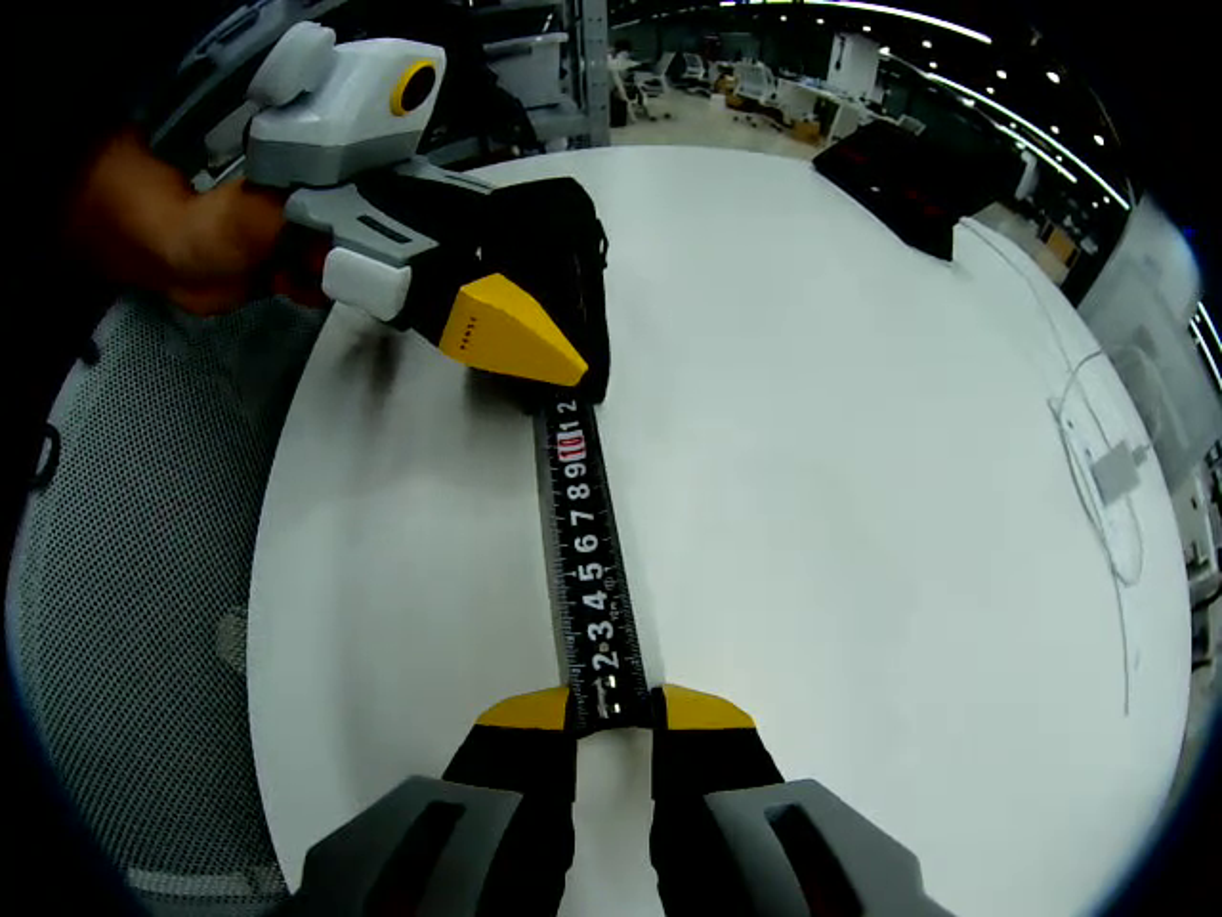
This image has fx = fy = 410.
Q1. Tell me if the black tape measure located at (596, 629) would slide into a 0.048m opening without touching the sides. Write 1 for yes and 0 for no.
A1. 1

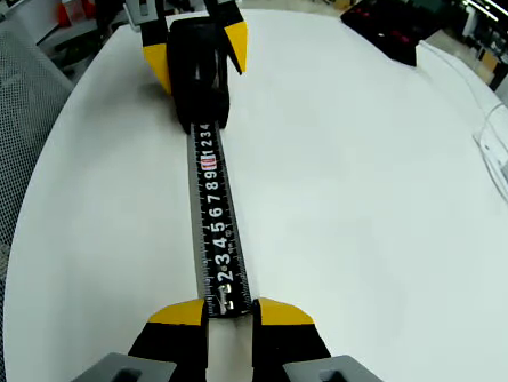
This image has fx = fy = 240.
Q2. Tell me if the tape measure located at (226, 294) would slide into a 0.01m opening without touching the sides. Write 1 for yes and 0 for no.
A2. 0

